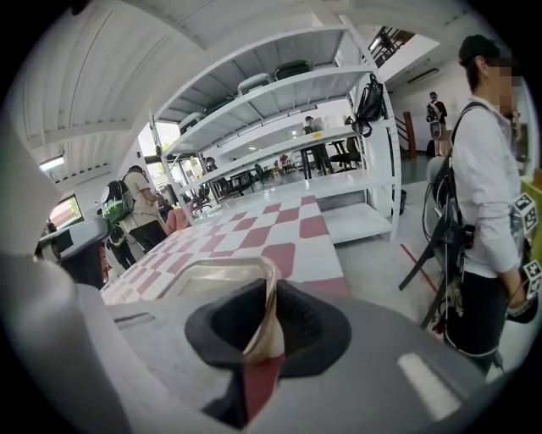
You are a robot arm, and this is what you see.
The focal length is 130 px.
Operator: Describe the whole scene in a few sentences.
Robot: A wide-angle camera looks past black gripper jaws holding the edge of a pale, shallow tray-like object over a checkered tabletop. A tall white shelving unit stands behind the table, with people wearing backpacks on both sides. The room is bright, with a white ceiling and more furniture and people in the background.
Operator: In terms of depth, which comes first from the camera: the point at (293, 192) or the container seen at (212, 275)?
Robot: container seen at (212, 275)
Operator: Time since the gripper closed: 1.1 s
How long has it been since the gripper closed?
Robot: It has been 1.1 s since the gripper closed.
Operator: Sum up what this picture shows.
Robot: A gripper grasps a pale tray-like object over a checkered surface in a busy indoor space with white shelves and several people.
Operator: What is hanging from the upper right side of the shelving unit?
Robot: A black backpack
